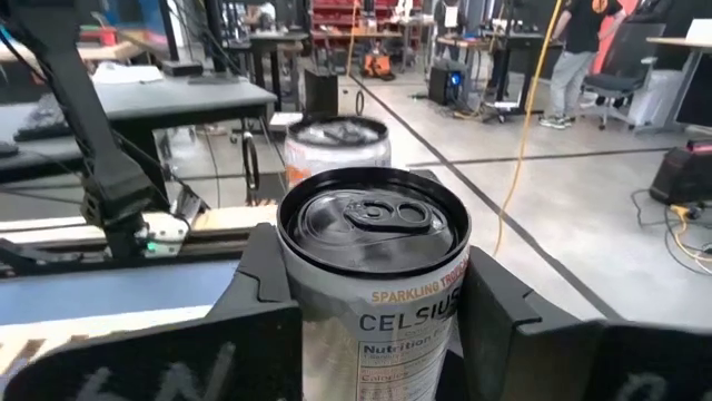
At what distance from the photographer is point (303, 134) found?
182 mm

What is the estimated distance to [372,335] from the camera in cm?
8.5

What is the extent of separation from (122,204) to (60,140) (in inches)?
21.99

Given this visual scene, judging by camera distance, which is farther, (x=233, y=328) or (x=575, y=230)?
(x=575, y=230)

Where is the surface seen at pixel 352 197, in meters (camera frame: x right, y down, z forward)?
(-0.002, -0.001, 0.107)

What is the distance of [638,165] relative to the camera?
3.179m

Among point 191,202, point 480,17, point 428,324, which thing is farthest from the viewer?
point 480,17

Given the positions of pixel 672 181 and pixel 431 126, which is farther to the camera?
pixel 431 126

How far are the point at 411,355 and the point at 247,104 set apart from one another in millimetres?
1055

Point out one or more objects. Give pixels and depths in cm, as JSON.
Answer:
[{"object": "person", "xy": [579, 45], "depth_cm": 371.9}]

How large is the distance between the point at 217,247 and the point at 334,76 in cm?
351.3

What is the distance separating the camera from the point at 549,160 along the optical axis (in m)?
3.254

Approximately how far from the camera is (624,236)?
85.27 inches

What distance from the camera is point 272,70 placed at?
3468 millimetres

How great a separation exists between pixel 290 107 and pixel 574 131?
10.514 feet

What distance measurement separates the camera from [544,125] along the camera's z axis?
4.231 m

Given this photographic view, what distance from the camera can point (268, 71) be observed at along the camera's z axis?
11.862 feet

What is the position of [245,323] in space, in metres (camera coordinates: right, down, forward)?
(-0.017, 0.018, 0.053)
